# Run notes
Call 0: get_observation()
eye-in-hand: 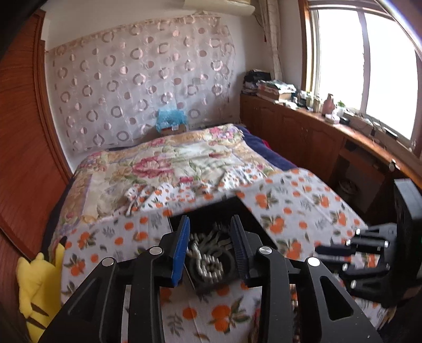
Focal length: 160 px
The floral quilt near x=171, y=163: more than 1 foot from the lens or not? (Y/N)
Y
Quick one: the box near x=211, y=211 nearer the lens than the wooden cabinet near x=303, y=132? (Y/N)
Y
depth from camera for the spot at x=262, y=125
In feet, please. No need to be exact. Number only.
6
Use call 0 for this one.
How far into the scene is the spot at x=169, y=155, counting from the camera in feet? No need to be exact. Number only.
4
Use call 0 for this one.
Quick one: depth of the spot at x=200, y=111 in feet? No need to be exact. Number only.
6
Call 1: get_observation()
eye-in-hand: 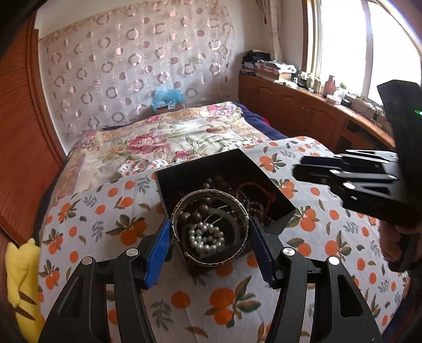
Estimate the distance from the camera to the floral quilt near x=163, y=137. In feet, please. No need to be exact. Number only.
3
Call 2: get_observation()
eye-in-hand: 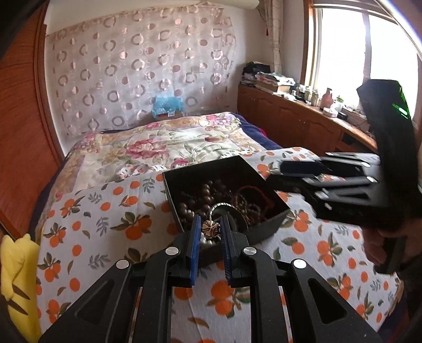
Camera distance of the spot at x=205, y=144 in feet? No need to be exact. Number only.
3
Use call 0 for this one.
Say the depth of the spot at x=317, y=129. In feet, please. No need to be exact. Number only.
4
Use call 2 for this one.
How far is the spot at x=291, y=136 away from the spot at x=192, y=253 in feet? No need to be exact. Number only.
5
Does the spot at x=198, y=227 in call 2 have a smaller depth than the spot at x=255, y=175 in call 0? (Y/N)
Y
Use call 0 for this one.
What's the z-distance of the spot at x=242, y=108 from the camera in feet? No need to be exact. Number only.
7
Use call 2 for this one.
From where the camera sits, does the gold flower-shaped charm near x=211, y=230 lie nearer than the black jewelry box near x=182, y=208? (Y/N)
Y
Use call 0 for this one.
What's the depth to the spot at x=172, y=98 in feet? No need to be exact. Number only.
6
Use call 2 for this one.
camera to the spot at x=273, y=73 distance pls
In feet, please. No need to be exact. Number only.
5
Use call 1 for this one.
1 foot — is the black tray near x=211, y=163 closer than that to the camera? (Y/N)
Y
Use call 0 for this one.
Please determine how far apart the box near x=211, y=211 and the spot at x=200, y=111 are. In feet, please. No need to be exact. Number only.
6
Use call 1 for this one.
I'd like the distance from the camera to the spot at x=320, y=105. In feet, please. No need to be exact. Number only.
3
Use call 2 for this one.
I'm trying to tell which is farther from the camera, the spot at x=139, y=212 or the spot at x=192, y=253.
spot at x=139, y=212
